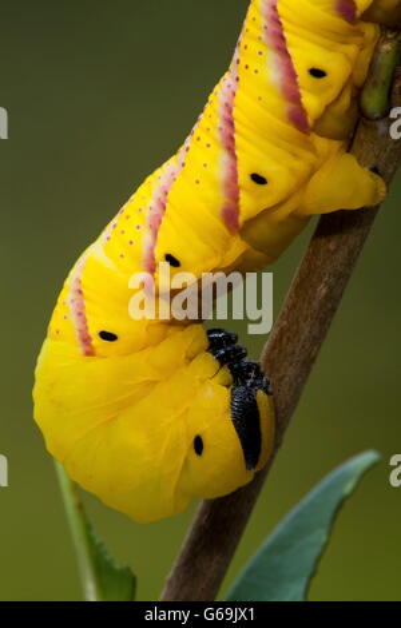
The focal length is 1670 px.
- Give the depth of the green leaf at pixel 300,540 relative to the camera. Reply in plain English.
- Somewhere near 7.7in.
